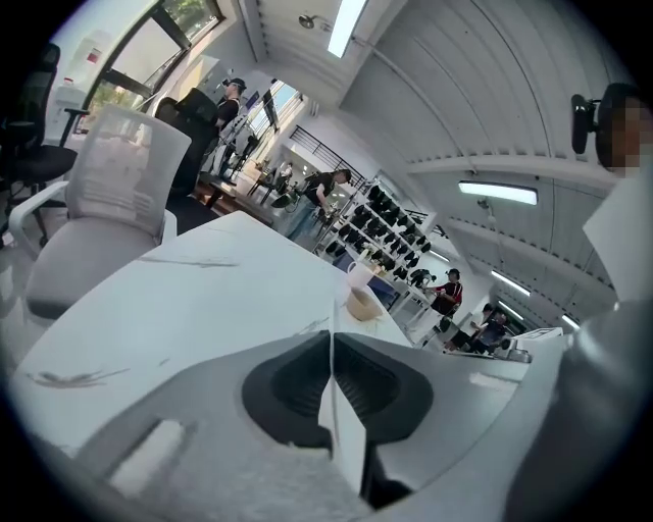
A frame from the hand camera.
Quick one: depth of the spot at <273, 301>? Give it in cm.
26.5 centimeters
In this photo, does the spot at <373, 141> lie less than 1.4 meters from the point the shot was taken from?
No
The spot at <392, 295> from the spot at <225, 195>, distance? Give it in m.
2.182 meters
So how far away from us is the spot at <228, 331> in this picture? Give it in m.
0.158 meters
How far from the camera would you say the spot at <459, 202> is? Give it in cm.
270.2 centimeters
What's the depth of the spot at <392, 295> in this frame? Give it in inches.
79.7 inches
